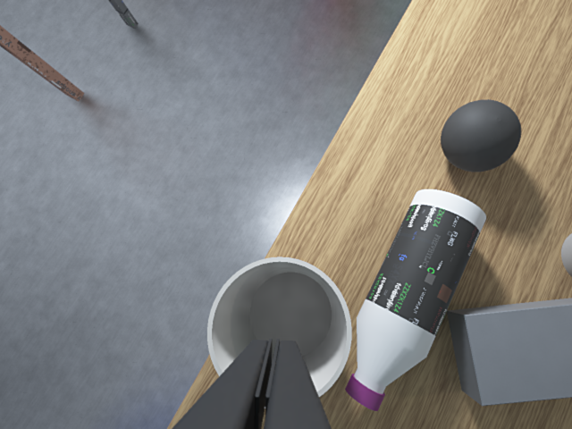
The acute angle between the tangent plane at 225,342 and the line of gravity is 3°.
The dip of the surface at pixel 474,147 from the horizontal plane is 51°.
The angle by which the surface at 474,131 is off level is 36°.
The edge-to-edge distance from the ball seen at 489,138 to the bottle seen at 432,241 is 42 mm.
